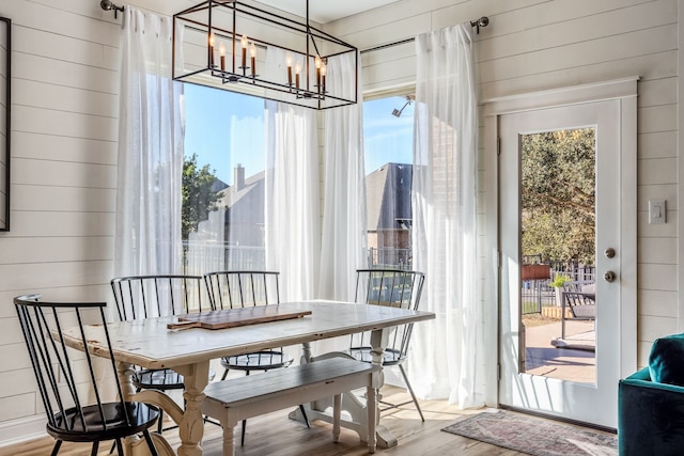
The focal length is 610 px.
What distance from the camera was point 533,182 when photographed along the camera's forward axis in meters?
3.86

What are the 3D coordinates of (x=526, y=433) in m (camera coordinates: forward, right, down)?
(3.46, 1.05, 1.17)

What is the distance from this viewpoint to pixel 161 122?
3.71 m

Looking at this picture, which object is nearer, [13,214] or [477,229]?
[13,214]

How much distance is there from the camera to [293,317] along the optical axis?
3014 mm

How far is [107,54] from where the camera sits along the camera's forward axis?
11.8 feet

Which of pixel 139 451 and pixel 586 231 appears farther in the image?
pixel 586 231

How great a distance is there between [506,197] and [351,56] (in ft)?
5.39

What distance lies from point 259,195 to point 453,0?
6.46 feet

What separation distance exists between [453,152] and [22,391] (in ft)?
9.69

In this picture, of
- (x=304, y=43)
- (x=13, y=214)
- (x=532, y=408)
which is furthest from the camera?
(x=304, y=43)

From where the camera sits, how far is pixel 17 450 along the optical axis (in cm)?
318

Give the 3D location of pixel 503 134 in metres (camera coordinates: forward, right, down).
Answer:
(3.96, 1.06, -0.61)

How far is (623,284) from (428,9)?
230cm

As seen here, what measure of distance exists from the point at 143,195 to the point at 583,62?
273cm

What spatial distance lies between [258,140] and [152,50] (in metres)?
1.14

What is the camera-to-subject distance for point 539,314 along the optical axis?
381 centimetres

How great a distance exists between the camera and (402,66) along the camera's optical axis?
4.48m

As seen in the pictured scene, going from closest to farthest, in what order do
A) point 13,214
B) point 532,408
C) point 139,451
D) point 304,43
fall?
point 139,451
point 13,214
point 532,408
point 304,43

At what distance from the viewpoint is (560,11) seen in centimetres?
368

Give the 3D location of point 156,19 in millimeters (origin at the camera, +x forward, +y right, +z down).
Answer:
(3707, -1133, -1273)

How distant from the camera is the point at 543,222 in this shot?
3811mm
